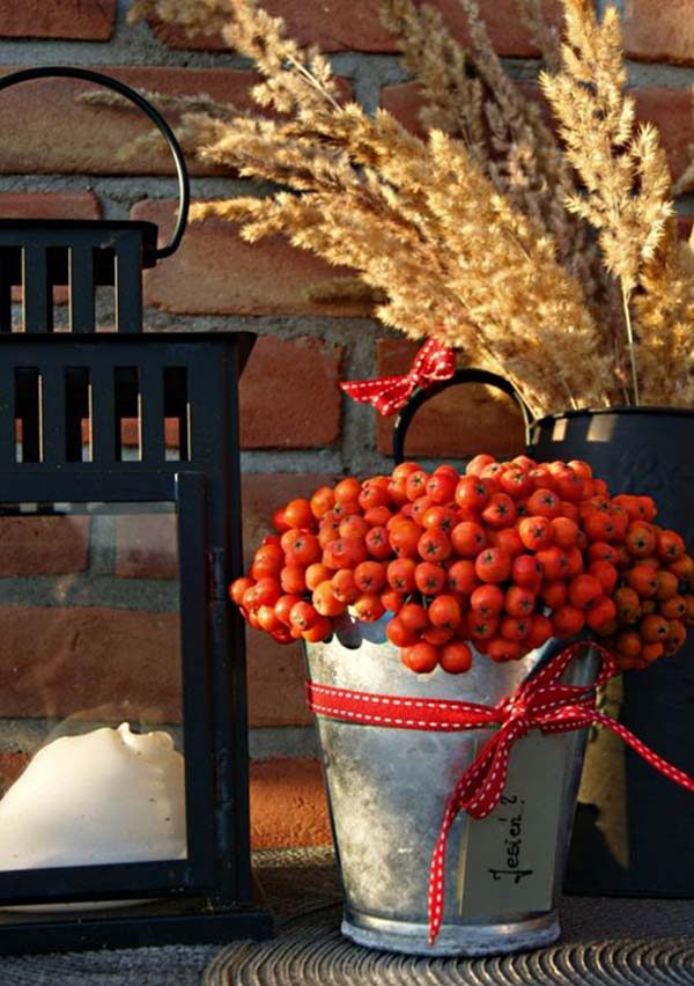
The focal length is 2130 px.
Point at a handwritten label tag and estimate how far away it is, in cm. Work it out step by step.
Position in the image: (518, 834)
Opposite edges: (479, 918), (555, 737)
Apparent size = sqrt((555 - 479)^2 + (918 - 737)^2) = 196 px
True size: about 7.0 cm
Depth = focal length * true size / apparent size = 2130 * 7.0 / 196 = 76.1 cm
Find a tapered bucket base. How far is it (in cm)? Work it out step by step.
Position in the image: (452, 936)
Opposite edges: (344, 934), (556, 936)
Apparent size = sqrt((556 - 344)^2 + (936 - 934)^2) = 212 px
True size: about 7.7 cm
Depth = focal length * true size / apparent size = 2130 * 7.7 / 212 = 77.4 cm
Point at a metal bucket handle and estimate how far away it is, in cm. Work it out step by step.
Position in the image: (444, 385)
Opposite edges: (396, 420), (512, 385)
Apparent size = sqrt((512 - 396)^2 + (420 - 385)^2) = 121 px
True size: about 4.9 cm
Depth = focal length * true size / apparent size = 2130 * 4.9 / 121 = 86.3 cm
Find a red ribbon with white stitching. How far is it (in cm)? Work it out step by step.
Position in the image: (404, 385)
Opposite edges: (354, 399), (455, 354)
Apparent size = sqrt((455 - 354)^2 + (399 - 354)^2) = 111 px
True size: about 4.5 cm
Depth = focal length * true size / apparent size = 2130 * 4.5 / 111 = 86.4 cm
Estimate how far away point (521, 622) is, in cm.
73.8
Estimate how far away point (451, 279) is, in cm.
89.5
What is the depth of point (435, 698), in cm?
76.0
